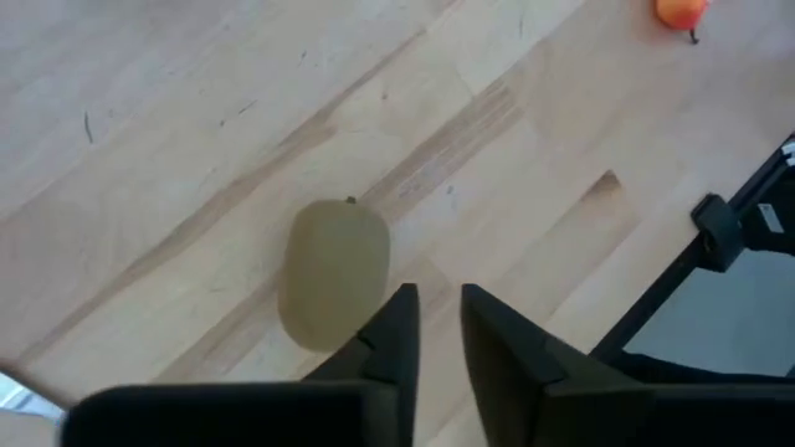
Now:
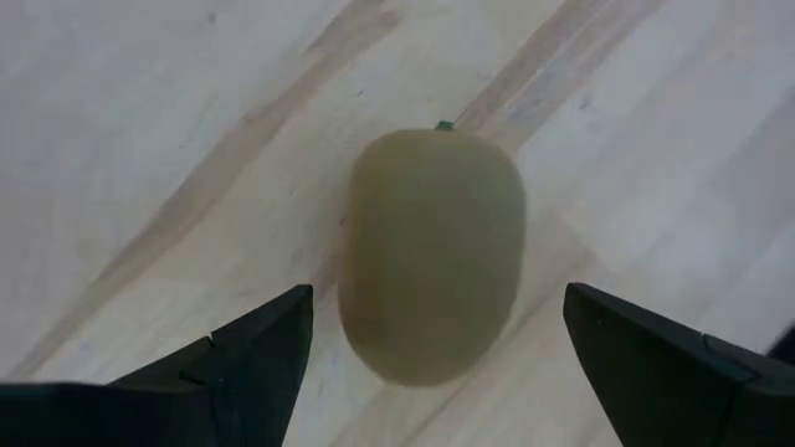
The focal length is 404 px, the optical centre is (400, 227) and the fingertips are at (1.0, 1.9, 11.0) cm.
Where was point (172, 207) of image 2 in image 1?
[182, 228]
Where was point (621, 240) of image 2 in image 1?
[469, 277]
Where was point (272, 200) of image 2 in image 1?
[243, 232]
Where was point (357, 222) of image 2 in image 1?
[293, 252]
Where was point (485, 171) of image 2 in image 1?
[364, 226]
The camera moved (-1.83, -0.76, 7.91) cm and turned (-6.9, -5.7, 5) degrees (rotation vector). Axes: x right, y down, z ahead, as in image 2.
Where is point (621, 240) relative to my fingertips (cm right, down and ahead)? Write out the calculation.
In image 1: (469, 277)
Lens distortion: small
Corrected for the turn = (469, 277) rotated by (6.9, 5.7, -5) degrees = (513, 221)
Parallax in x = 513 - 621 = -108 px
Pixels from centre = 513 - 400 = 113 px
Depth = (focal length * move right - pixels from centre * move ahead) / parallax = (404 * (-1.83) - 113 * 7.91) / (-108) = (-739.32 - 893.83) / (-108) = -1633.15 / (-108) = 15.1 cm
Right of the camera = (x - centre x) * depth / focal length = (621 - 400) * 15.1 / 404 = 8.3 cm
Down from the camera = (y - centre y) * depth / focal length = (240 - 227) * 15.1 / 404 = 0.5 cm
From the fingertips = (right, down, depth) - fingertips = (8.3, 0.5, 15.1) - (1.0, 1.9, 11.0) = (7.3, -1.4, 4.1) cm
Is that point where the fingertips would close? no
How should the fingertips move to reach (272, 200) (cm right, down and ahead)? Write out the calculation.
In image 1: (243, 232)
Lens distortion: small, but the point shifts too little to triangulate reliably
Estimated depth ≈ 12.3 cm
Right of the camera = (x - centre x) * depth / focal length = (272 - 400) * 12.3 / 404 = -3.9 cm
Down from the camera = (y - centre y) * depth / focal length = (200 - 227) * 12.3 / 404 = -0.8 cm
From the fingertips = (right, down, depth) - fingertips = (-3.9, -0.8, 12.3) - (1.0, 1.9, 11.0) = (-4.9, -2.7, 1.3) cm
Is that point where the fingertips would close? no
